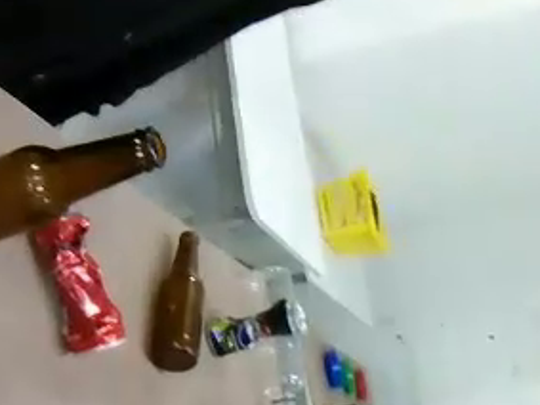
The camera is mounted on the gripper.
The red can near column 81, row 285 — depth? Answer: roughly 0.59m
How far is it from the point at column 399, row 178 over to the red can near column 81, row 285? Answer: roughly 2.80m
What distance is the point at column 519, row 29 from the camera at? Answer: roughly 2.22m
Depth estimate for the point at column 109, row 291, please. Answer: roughly 0.70m
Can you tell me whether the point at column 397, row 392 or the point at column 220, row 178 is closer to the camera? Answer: the point at column 220, row 178
